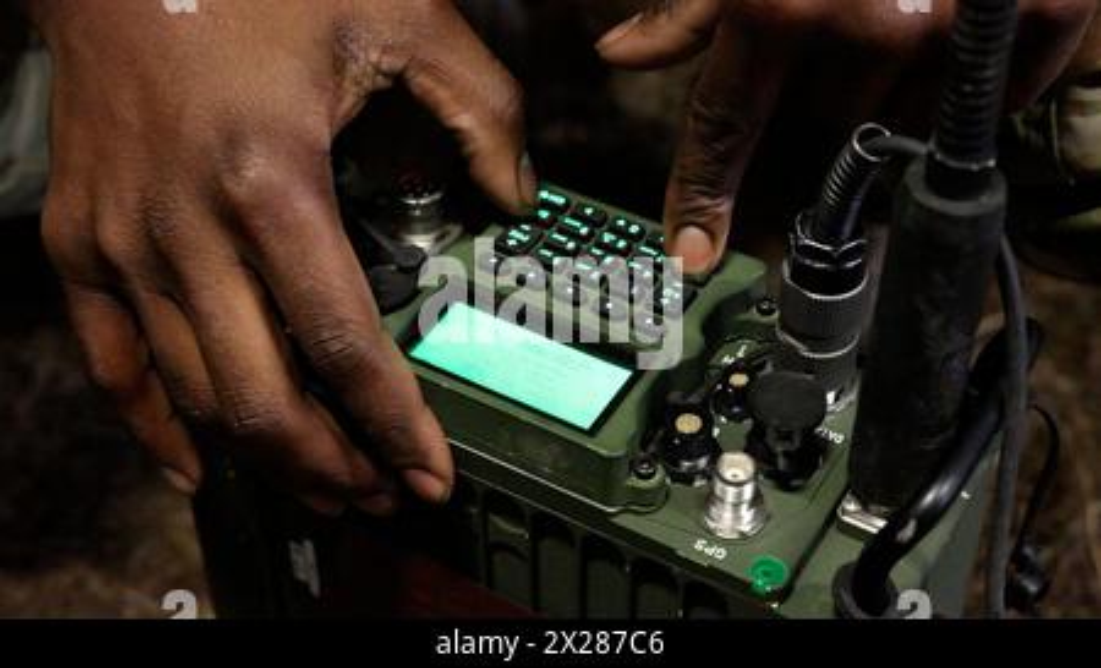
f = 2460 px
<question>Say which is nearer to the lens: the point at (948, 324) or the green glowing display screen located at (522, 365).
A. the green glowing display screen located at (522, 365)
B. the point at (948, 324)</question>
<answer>B</answer>
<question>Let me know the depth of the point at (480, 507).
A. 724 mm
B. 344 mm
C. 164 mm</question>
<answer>A</answer>
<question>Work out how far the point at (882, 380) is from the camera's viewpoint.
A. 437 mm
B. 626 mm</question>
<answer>B</answer>
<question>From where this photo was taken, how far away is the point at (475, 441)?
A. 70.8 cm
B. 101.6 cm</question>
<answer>A</answer>
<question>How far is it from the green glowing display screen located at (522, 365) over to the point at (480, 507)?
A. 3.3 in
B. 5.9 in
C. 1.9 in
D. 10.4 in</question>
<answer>C</answer>
